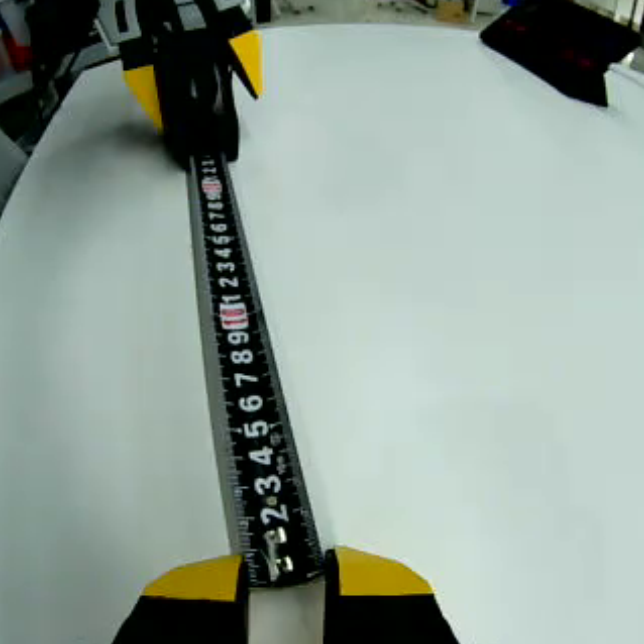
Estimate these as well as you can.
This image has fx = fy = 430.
the tape measure camera depth:
5.0 inches
width across the tape measure:
1.0 inches
